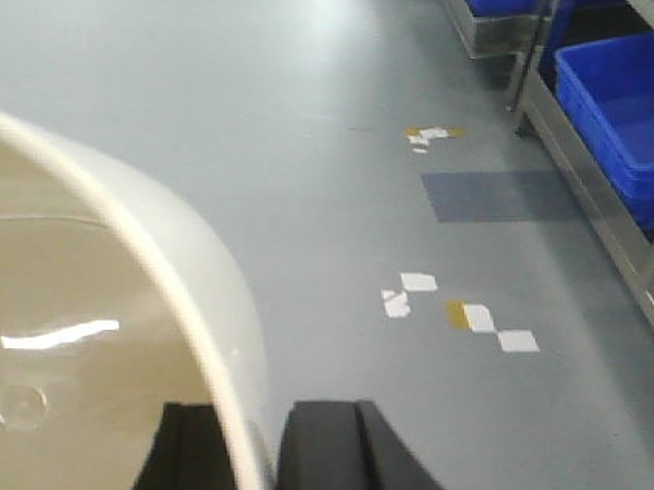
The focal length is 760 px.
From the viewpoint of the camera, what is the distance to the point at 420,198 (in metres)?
1.74

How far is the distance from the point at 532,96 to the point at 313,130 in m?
0.52

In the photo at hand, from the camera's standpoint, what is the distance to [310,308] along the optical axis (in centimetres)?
146.2

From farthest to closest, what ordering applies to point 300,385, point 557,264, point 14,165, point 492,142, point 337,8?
point 337,8 > point 492,142 > point 557,264 > point 300,385 > point 14,165

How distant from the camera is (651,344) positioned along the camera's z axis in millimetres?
1458

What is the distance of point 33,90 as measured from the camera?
1.94 meters

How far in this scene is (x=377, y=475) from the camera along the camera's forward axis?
9.4 centimetres

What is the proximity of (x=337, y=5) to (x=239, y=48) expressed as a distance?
15.97 inches

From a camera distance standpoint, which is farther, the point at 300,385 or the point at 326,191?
the point at 326,191

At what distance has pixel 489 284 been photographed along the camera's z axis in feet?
5.08

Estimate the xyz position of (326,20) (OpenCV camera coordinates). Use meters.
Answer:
(-0.002, -0.680, 2.329)

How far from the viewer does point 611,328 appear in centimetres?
148.3

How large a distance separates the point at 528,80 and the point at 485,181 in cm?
28.1

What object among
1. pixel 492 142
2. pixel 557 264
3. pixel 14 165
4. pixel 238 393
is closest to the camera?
pixel 238 393

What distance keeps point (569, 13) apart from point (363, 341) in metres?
0.92

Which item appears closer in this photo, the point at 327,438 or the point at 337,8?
the point at 327,438

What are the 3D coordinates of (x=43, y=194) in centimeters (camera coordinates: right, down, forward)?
(-6.2, -1.1, 16.3)

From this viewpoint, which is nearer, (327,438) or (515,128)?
(327,438)

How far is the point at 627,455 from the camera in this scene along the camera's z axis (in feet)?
4.20

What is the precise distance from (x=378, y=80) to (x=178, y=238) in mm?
2033

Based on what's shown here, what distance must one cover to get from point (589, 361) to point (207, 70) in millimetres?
1241

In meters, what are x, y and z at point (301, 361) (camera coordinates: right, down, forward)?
(-0.045, 0.208, 1.362)

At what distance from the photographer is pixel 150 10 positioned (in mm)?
2301
